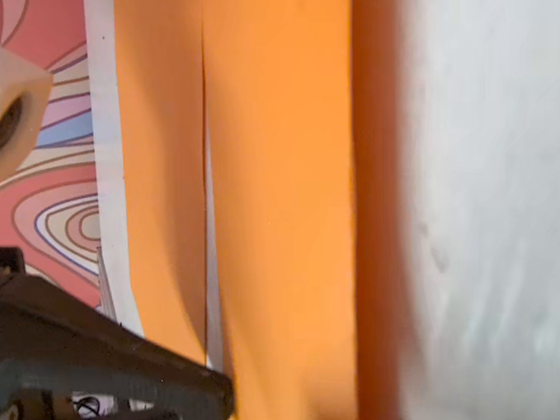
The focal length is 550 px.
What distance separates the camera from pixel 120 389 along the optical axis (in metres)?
0.181

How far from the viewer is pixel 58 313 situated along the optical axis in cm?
18.9

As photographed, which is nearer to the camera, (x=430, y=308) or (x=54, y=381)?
(x=430, y=308)

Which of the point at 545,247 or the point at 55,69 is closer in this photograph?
the point at 545,247

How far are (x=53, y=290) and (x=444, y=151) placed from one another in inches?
6.52

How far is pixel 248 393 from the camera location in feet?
0.550

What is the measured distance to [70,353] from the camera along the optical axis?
177 mm

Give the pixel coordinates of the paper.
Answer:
[284,106]

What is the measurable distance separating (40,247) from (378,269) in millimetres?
693

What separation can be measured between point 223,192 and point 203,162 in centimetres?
2.5

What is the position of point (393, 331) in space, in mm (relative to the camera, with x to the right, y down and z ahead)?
(19, 18, 91)

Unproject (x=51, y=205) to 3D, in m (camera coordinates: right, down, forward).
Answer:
(-0.274, -0.007, 0.696)

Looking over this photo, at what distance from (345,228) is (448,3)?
0.042 meters

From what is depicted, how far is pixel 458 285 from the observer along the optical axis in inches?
2.91

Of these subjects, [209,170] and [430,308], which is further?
[209,170]

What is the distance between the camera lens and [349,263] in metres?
0.096

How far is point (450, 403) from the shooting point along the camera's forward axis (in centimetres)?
7.9

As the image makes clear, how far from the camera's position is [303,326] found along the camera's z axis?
4.58 inches
